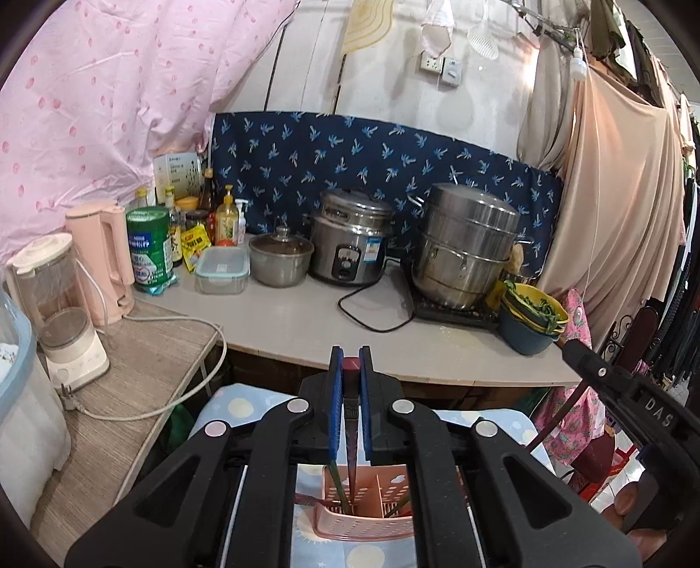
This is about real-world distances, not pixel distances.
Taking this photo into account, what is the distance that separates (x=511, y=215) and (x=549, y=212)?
493mm

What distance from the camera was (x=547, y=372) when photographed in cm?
58.5

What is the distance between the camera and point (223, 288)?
2.069 feet

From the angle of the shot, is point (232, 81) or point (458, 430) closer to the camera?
point (458, 430)

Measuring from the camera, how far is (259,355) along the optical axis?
1.672ft

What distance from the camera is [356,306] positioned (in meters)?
0.730

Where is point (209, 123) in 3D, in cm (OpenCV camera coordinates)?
(-54.5, -61.8, 79.8)

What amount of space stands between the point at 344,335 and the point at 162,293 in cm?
48.7

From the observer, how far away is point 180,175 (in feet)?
2.460

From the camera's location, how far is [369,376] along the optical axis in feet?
0.315

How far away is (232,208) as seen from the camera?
81.8cm

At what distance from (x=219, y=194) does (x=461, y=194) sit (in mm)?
866

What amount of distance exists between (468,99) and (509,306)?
84.3 centimetres

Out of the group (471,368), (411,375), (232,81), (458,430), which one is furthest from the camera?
(232,81)

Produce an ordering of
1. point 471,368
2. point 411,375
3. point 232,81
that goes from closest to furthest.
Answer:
point 411,375 < point 471,368 < point 232,81

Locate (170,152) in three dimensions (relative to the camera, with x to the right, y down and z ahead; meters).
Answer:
(-0.628, -0.456, 0.700)

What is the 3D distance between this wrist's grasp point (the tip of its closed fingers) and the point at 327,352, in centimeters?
42.9

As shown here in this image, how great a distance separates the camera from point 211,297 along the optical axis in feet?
2.044

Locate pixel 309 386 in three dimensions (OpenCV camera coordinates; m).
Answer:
(-0.016, 0.038, 0.094)

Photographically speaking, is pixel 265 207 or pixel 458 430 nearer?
pixel 458 430

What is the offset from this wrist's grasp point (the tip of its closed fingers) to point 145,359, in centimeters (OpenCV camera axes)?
(-36.5, 10.1, 23.2)

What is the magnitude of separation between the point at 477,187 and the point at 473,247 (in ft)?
1.399

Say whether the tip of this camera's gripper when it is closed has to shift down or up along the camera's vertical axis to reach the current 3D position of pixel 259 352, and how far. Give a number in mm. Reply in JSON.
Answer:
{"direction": "down", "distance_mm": 105}

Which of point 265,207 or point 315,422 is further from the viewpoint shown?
point 265,207

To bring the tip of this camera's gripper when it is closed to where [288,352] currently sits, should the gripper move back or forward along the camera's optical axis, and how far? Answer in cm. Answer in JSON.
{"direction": "forward", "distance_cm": 38.8}

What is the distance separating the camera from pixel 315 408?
0.269ft

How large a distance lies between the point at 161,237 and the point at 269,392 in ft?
1.462
